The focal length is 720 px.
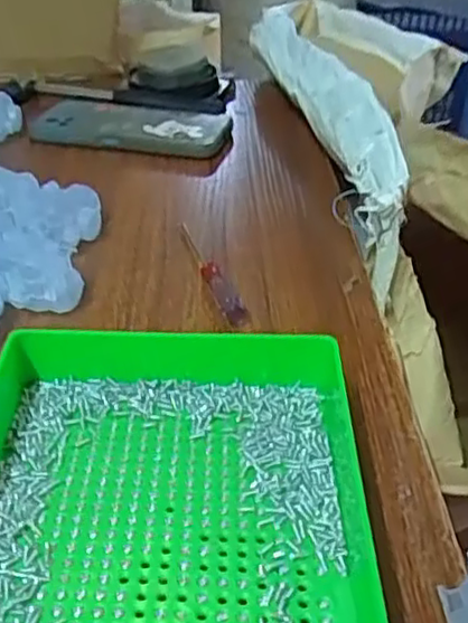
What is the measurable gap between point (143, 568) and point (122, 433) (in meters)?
0.07

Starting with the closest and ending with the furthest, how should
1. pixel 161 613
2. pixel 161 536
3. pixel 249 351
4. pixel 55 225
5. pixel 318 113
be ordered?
pixel 161 613 < pixel 161 536 < pixel 249 351 < pixel 55 225 < pixel 318 113

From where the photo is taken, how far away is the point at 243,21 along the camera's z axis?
6.370ft

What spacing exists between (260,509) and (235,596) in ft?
0.14

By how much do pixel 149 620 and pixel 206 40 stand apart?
2.514 ft

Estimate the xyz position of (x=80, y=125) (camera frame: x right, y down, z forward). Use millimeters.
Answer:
(-131, -150, 640)

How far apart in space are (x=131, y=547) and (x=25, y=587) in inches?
1.61

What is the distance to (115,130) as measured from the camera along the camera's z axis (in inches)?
24.88

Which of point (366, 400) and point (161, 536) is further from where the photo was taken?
point (366, 400)

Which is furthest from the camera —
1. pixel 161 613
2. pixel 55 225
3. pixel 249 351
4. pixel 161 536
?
pixel 55 225

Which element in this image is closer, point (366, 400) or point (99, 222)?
point (366, 400)

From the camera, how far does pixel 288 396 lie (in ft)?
1.09

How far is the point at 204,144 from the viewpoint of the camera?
619 millimetres

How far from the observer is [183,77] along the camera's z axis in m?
0.70

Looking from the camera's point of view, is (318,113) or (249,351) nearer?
(249,351)

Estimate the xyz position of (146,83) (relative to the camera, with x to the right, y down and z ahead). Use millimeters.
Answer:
(-82, -201, 707)

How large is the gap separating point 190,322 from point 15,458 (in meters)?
0.15

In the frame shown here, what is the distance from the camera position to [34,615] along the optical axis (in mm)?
226

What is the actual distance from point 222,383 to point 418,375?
166 mm

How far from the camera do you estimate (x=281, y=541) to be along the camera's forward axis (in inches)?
10.25

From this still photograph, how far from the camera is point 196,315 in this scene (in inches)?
16.40

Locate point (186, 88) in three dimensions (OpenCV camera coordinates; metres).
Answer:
(-0.045, -0.192, 0.696)

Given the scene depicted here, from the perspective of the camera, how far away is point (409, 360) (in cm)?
45.5
